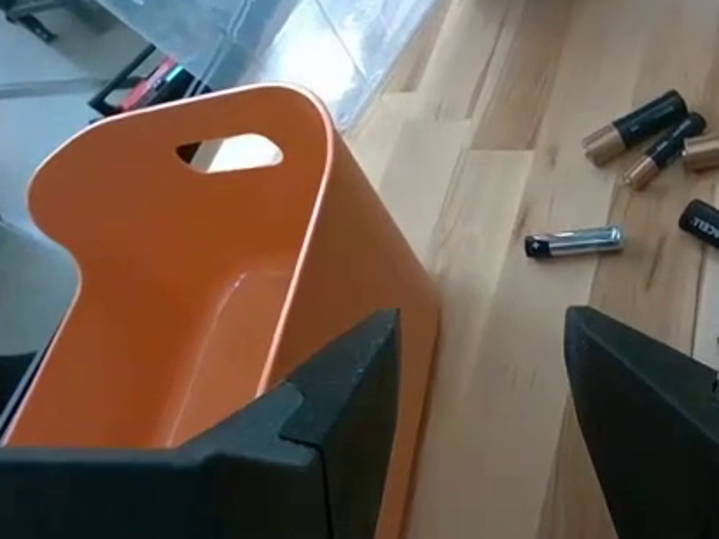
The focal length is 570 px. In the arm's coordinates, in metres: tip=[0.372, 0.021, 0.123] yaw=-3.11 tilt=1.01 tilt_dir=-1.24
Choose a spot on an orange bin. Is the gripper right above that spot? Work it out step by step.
Orange bin: pixel (191, 336)
Spot straight below the gripper: (625, 469)
Gap right in the image ~ -0.227 m
Gap up in the image ~ 0.089 m
Image right, in the arm's axes = (cos(yaw), sin(yaw)) = (cos(-3.11), sin(-3.11)) = (-1.000, -0.032)
Image up, in the arm's axes = (-sin(yaw), cos(yaw)) = (0.032, -1.000)
Move = gap right * image right + gap up * image up = -0.227 * (-1.000, -0.032) + 0.089 * (0.032, -1.000) = (0.230, -0.082) m
Target = tip + move = (0.372, 0.021) + (0.230, -0.082) = (0.602, -0.061) m
Length of the move = sqrt(0.230**2 + (-0.082)**2) = 0.244 m
Lined up (within 0.02 m)? 0.244 >= 0.02, so no
